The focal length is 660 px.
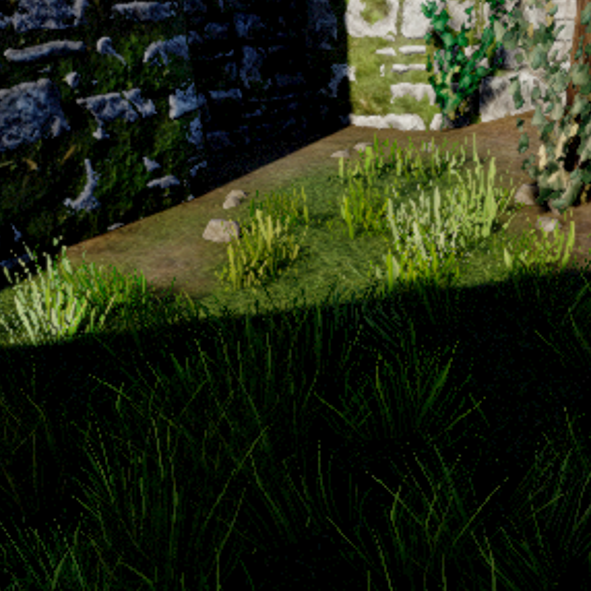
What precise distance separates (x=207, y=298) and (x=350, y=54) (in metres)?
6.13

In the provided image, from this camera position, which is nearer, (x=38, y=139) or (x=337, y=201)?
(x=38, y=139)

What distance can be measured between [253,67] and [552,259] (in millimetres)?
6089

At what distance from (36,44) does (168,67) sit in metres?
1.35

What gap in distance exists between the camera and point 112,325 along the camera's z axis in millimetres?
4452

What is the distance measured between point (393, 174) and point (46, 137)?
3.60 m

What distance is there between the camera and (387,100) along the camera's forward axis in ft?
32.1

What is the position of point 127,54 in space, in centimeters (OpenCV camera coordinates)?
(-143, -207, 644)

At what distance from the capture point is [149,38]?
21.7 ft

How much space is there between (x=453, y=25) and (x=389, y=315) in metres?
6.07

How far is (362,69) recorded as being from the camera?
9860mm

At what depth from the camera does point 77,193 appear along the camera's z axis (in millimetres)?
6250

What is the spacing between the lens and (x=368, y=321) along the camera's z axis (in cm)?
407

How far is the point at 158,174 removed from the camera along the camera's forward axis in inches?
272

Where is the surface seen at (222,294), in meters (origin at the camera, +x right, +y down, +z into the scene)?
(-0.51, 0.03, 5.06)

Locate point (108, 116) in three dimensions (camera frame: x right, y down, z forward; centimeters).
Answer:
(-160, -152, 638)

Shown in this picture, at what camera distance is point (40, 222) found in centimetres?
601

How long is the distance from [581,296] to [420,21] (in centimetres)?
622

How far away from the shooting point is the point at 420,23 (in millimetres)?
9183
